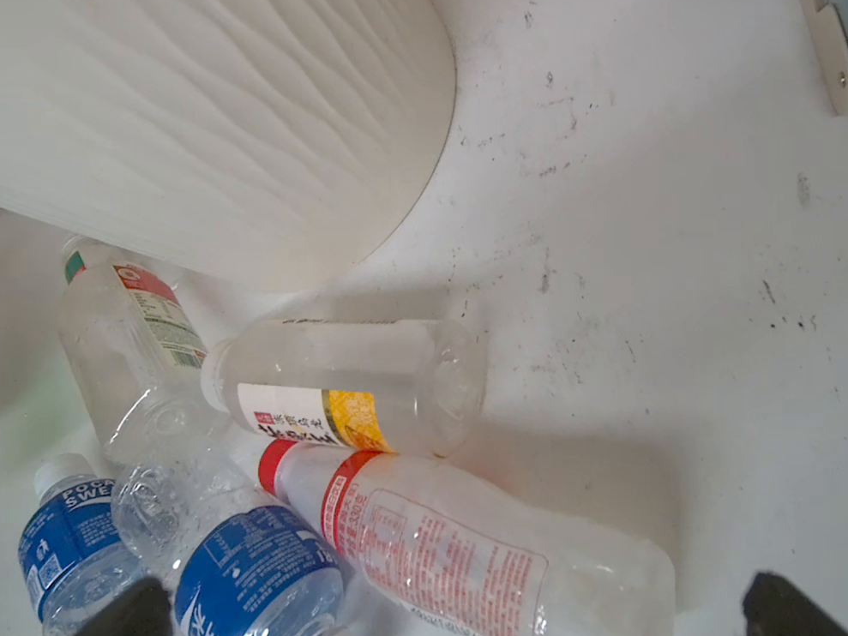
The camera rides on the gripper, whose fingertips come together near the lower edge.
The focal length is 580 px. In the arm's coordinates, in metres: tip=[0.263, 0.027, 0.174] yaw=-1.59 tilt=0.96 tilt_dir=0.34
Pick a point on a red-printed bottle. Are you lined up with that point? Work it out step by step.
Red-printed bottle: pixel (533, 580)
Where the gripper would land if lowered straight down: (605, 576)
Error right in the picture ≈ -0.023 m
Error up in the picture ≈ -0.001 m
Picture right, in the arm's axes = (cos(yaw), sin(yaw)) = (cos(-1.59), sin(-1.59)) = (-0.019, -1.000)
Picture up, in the arm's axes = (-sin(yaw), cos(yaw)) = (1.000, -0.019)
Move = error right × picture right + error up × picture up = -0.023 × (-0.019, -1.000) + (-0.001) × (1.000, -0.019) = (-0.001, 0.023) m
New position = tip + move = (0.263, 0.027) + (-0.001, 0.023) = (0.262, 0.050) m
Length of the move = √((-0.001)² + 0.023²) = 0.023 m
Lined up (within 0.02 m)? 0.023 ≥ 0.02, so no
